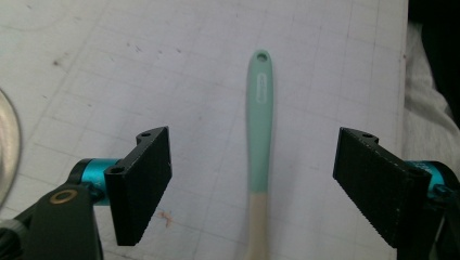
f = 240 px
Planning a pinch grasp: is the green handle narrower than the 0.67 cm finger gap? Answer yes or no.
No
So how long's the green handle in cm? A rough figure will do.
11 cm
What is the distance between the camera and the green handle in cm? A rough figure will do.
17 cm
